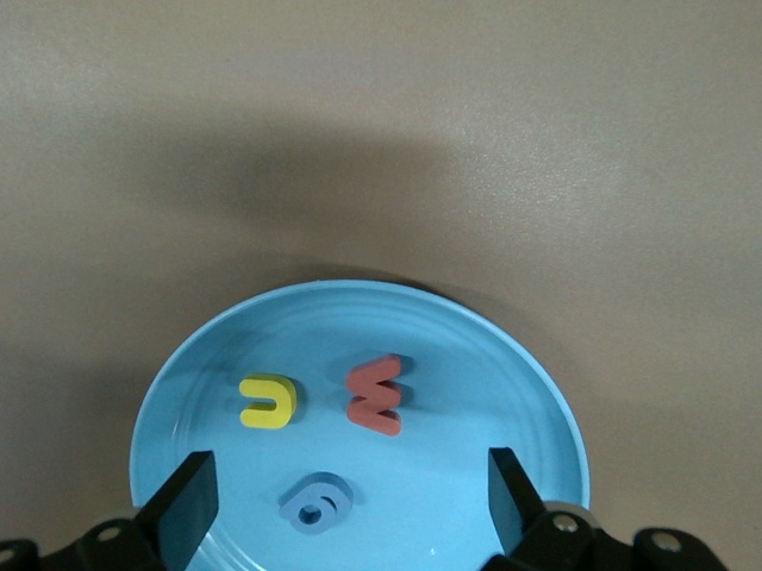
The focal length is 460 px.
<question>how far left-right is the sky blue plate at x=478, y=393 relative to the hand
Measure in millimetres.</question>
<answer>53 millimetres right</answer>
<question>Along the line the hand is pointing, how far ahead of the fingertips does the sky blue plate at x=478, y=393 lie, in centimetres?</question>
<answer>3.9 centimetres</answer>
